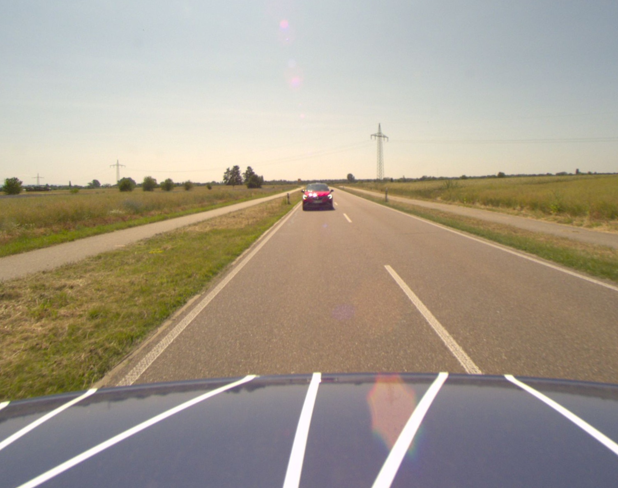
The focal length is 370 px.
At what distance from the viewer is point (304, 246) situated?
10204 millimetres

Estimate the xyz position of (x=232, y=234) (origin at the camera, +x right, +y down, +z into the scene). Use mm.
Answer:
(-2689, -392, 13395)

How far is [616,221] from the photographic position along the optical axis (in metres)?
14.7

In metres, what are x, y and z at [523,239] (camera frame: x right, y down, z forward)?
(6.67, -0.18, 11.56)

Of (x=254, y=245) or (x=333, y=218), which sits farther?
(x=333, y=218)

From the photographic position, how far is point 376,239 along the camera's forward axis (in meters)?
11.2

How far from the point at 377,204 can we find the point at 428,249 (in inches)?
708

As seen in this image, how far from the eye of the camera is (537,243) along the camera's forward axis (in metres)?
10.9

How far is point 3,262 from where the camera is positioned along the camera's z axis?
34.7 ft

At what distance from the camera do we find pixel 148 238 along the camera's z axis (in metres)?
14.1

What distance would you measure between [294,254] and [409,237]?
13.6 ft

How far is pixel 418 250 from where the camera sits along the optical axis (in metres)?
9.09

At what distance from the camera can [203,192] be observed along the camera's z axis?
126 ft

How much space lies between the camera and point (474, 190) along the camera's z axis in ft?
107

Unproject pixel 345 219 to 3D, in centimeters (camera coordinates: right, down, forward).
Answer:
(171, -116, 1698)

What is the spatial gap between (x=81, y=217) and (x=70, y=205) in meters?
0.74

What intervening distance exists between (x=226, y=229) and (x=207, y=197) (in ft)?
71.2

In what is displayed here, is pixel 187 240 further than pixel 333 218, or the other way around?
pixel 333 218

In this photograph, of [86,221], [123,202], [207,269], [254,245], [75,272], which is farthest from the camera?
[123,202]

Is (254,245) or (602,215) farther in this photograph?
(602,215)

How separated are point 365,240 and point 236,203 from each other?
2728cm

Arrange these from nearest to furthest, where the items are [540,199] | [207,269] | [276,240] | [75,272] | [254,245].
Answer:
[207,269] < [75,272] < [254,245] < [276,240] < [540,199]

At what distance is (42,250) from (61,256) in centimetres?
137
